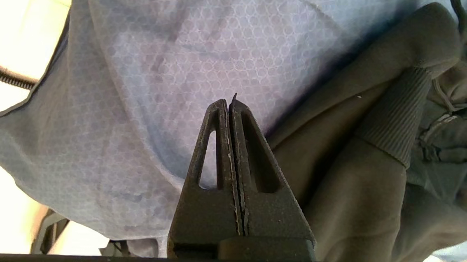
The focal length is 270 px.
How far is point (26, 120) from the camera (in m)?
0.276
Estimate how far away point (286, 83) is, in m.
0.218
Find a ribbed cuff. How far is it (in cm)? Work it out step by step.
Location: (387, 129)
Opposite edges: (381, 149), (430, 75)
Apparent size = √((430 - 381)² + (149 - 75)²) = 89 px
Actual size ≈ 6.6 cm
Distance = focal length × actual size / apparent size = 270 × 6.6 / 89 = 20.0 cm
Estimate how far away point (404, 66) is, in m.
0.195
